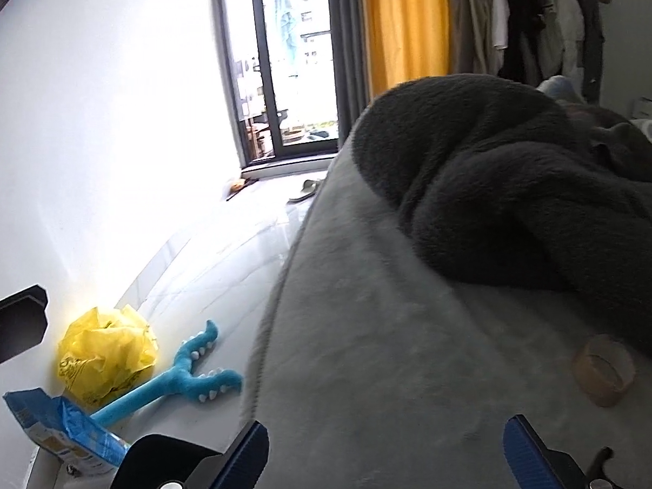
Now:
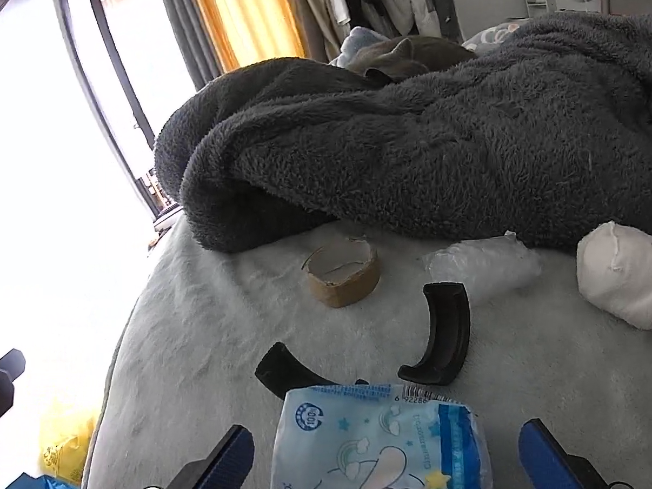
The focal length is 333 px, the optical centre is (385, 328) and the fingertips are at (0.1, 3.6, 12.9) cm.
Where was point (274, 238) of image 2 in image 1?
[499, 283]
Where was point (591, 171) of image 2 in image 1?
out of view
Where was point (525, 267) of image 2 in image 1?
out of view
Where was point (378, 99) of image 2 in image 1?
[645, 204]
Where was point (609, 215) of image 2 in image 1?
out of view
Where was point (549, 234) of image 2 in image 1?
out of view
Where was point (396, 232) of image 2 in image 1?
[636, 344]
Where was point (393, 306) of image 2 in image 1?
[640, 418]
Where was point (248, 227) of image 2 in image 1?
[488, 263]
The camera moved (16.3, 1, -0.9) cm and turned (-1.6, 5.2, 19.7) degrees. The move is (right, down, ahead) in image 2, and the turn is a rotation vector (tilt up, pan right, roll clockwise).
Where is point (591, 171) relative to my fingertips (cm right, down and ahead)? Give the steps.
Match in image 1: out of view, so can't triangulate
Depth ≈ 15.6 cm
Right of the camera ≈ 12.4 cm
Down from the camera ≈ -9.5 cm
From the fingertips = (right, down, depth) - fingertips = (12.4, -9.5, 15.6) - (0.1, 3.6, 12.9) = (12.3, -13.1, 2.7) cm
Between the fingers? no
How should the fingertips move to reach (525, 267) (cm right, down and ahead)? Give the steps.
Match in image 1: out of view, so can't triangulate
Depth ≈ 16.7 cm
Right of the camera ≈ 7.6 cm
Down from the camera ≈ -3.3 cm
From the fingertips = (right, down, depth) - fingertips = (7.6, -3.3, 16.7) - (0.1, 3.6, 12.9) = (7.5, -6.9, 3.8) cm
Between the fingers? no
